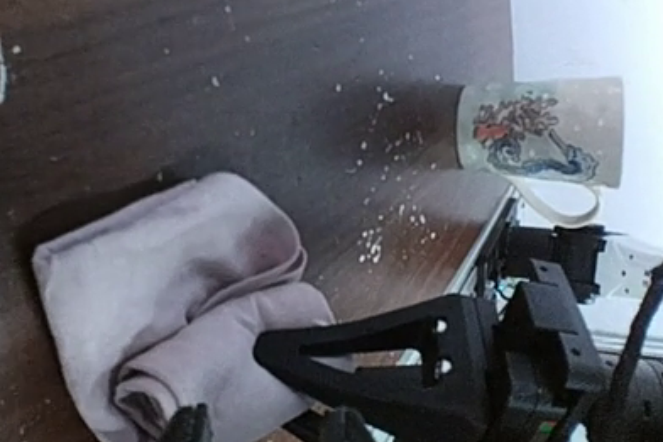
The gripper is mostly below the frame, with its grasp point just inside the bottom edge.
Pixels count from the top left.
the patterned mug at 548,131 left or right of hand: Right.
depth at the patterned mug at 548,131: 0.40 m.
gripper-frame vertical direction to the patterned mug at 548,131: Down.
